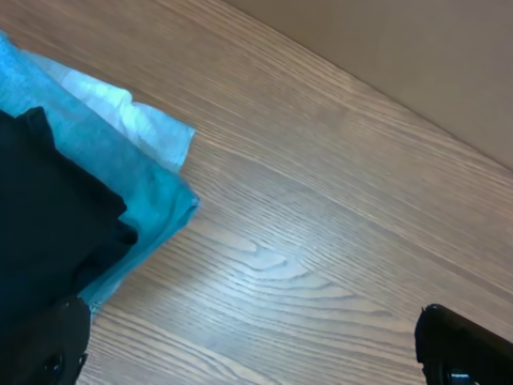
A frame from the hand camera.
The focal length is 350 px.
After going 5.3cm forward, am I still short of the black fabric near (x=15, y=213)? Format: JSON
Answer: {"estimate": true}
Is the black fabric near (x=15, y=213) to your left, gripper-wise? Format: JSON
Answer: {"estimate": true}
